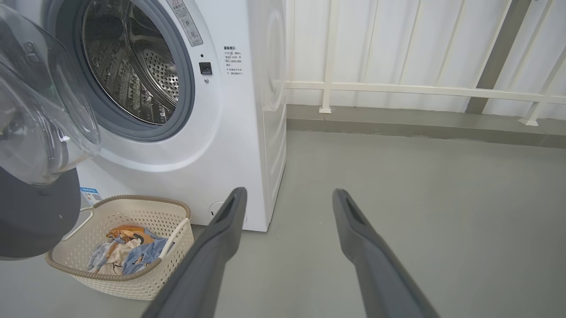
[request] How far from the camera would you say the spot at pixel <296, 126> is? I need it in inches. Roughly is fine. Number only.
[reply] 50
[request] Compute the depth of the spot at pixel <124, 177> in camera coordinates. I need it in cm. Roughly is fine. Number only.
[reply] 58
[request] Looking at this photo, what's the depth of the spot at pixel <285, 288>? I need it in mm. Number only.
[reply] 516
